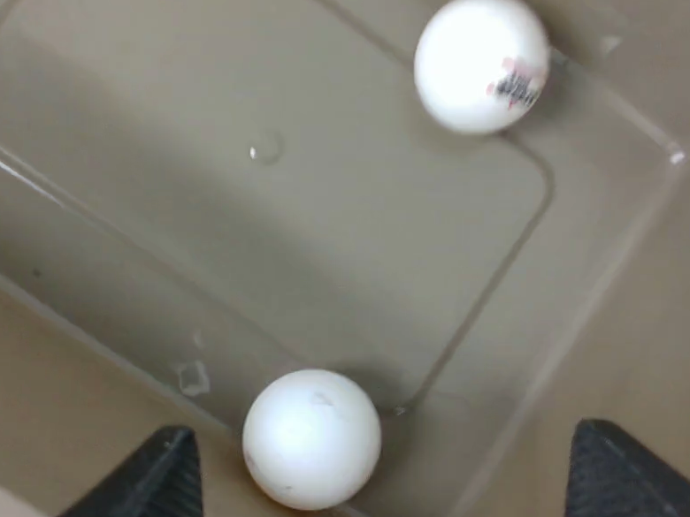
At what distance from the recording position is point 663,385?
22.2 centimetres

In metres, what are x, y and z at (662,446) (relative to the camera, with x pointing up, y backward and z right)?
(-0.050, -0.209, 0.083)

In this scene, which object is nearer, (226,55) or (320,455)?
(320,455)

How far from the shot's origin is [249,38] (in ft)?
0.830

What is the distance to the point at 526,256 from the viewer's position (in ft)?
0.857

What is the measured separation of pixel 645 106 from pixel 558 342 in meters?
0.085

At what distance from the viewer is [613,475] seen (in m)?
0.099

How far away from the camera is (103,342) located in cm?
24.4

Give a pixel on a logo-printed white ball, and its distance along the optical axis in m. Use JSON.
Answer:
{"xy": [480, 61], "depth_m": 0.232}

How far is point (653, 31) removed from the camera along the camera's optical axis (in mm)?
248

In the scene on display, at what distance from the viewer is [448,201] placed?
25.9 cm

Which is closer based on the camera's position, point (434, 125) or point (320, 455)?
point (320, 455)

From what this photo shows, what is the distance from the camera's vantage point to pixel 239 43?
253 millimetres

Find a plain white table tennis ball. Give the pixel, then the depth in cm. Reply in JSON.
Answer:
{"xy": [311, 440], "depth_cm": 21.8}

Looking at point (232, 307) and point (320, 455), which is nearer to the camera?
point (320, 455)

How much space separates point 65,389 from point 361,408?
80 mm

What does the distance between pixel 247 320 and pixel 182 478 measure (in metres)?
0.145

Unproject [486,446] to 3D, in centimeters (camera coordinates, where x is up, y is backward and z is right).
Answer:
(-6.1, -25.8, 4.6)

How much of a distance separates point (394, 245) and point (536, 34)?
7.6 centimetres
